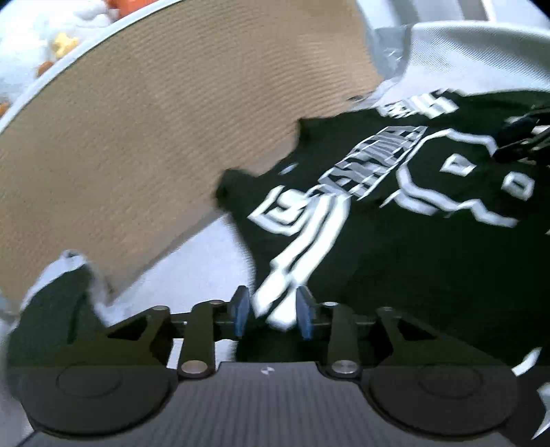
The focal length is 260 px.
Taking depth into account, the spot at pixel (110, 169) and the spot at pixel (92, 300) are 211 mm apart.
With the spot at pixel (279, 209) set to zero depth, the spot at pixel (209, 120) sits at 81 mm.
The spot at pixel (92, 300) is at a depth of 283 mm.
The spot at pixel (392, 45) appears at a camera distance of 506 mm.
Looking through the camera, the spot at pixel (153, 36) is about 327 mm away.
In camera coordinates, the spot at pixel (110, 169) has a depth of 358 mm.
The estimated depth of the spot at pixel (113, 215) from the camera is 375 mm.
